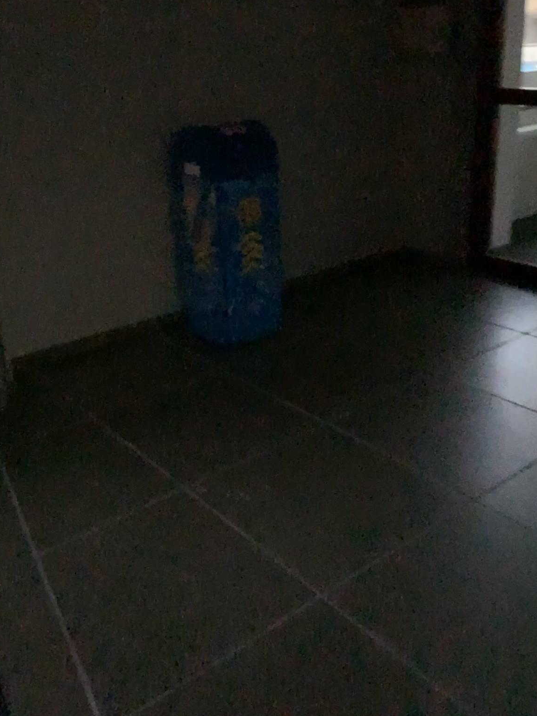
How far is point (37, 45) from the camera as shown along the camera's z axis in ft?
10.8

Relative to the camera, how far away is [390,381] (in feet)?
10.9

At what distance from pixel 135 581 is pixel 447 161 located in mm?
3399

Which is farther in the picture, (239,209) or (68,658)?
(239,209)

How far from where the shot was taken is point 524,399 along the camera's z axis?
3.13 metres

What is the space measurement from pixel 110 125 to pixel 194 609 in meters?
2.45

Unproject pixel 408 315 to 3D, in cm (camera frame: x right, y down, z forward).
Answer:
(76, -23, 406)

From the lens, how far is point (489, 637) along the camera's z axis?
194cm

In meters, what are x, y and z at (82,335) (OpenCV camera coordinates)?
(-0.97, -0.11, 3.91)

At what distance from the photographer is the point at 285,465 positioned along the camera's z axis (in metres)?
2.76

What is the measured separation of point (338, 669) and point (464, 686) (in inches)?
11.9

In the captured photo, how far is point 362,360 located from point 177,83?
169 cm

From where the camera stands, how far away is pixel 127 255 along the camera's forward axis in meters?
3.90

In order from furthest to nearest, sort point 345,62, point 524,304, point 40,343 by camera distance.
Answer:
point 345,62 → point 524,304 → point 40,343

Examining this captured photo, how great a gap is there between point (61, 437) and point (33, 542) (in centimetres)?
69

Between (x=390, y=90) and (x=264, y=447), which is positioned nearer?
(x=264, y=447)

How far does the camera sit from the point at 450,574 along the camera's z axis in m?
2.17

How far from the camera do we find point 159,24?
3.63 meters

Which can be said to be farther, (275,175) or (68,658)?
(275,175)

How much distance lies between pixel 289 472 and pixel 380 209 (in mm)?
2675

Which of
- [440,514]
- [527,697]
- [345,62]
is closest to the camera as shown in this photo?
[527,697]

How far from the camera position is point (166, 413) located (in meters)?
3.18

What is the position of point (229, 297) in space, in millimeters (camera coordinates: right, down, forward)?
(-192, -301, 3722)
